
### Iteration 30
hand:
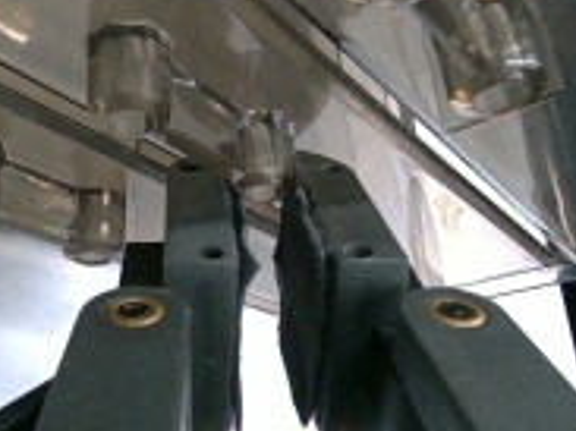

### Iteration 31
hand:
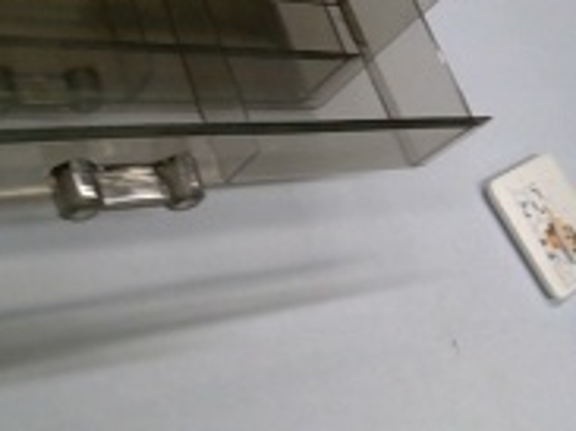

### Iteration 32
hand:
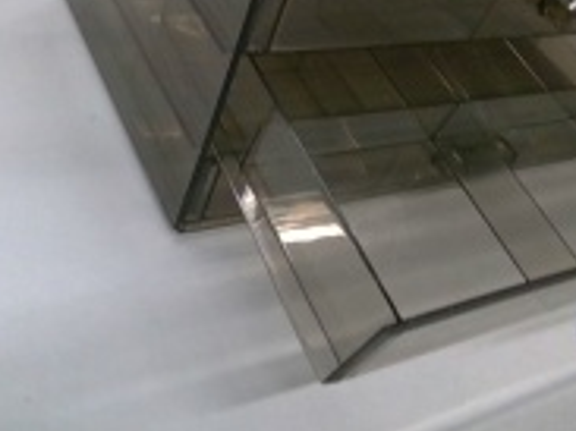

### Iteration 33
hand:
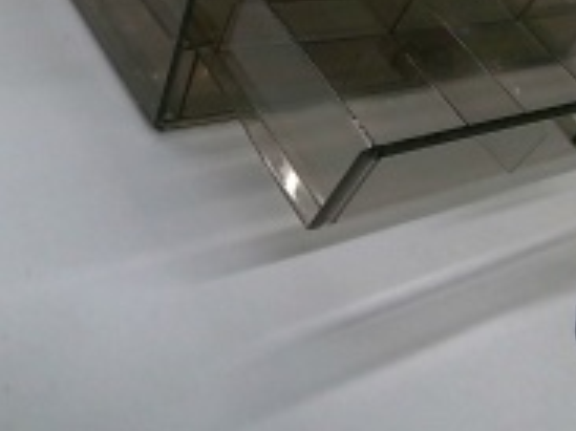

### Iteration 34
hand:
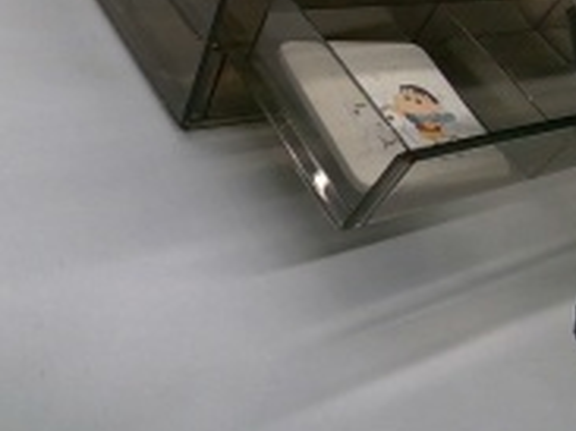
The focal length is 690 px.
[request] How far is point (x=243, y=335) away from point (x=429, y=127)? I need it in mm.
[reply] 83 mm or so.
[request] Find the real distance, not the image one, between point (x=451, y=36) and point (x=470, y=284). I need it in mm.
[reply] roughly 102 mm
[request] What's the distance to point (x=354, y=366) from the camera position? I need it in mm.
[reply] Around 194 mm.
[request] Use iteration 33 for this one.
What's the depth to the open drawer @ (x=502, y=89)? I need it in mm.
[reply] I'd estimate 315 mm.
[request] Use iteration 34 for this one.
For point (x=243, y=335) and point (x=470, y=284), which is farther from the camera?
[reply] I'd go with point (x=470, y=284).
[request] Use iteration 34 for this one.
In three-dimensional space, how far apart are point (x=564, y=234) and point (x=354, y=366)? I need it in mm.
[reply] Roughly 118 mm in a straight line.
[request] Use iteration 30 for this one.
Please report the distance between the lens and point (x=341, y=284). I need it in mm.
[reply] Close to 78 mm.
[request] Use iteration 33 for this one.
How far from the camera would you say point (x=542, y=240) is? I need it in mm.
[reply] Around 259 mm.
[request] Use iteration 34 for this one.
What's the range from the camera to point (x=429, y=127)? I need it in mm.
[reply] About 211 mm.
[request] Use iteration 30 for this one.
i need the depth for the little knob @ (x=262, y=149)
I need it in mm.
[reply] Depth: 83 mm.
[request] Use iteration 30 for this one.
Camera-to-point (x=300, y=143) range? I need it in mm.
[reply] 91 mm.
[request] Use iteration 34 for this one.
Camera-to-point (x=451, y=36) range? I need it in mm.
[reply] Depth: 274 mm.
